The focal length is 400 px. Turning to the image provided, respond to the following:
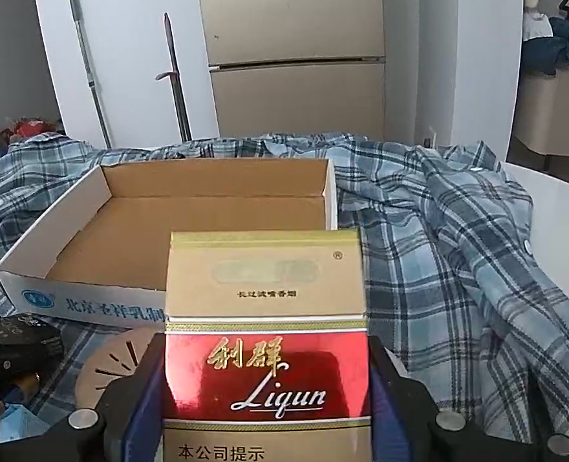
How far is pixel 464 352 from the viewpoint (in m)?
0.210

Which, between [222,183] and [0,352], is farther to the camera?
[222,183]

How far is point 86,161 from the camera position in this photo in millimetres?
490

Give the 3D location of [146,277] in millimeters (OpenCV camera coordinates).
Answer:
(-106, 36, 291)

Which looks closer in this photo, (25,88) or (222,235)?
(222,235)

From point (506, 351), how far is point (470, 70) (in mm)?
1213

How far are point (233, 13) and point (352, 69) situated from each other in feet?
1.252

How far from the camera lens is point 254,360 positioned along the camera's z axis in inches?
3.89

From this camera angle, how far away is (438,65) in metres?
1.302

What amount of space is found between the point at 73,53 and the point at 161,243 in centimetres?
171.0

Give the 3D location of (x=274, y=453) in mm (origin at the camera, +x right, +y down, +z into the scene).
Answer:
(-2, 56, 90)

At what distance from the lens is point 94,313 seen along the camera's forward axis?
0.784 ft

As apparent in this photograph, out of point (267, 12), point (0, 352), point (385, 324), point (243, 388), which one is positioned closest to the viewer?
point (243, 388)

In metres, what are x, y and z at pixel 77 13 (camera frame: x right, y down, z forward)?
(-0.915, -0.990, 1.417)

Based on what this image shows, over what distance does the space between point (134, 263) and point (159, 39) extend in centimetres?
152.7

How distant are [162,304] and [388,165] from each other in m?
0.261

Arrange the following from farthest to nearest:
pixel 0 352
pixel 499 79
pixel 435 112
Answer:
1. pixel 435 112
2. pixel 499 79
3. pixel 0 352

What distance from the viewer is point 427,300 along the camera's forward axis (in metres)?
0.254

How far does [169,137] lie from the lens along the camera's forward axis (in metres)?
1.771

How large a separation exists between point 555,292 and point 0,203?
0.565 m

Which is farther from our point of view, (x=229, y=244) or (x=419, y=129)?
(x=419, y=129)

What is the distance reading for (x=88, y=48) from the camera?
1.526 meters

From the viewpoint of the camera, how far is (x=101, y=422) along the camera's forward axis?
7.0 centimetres
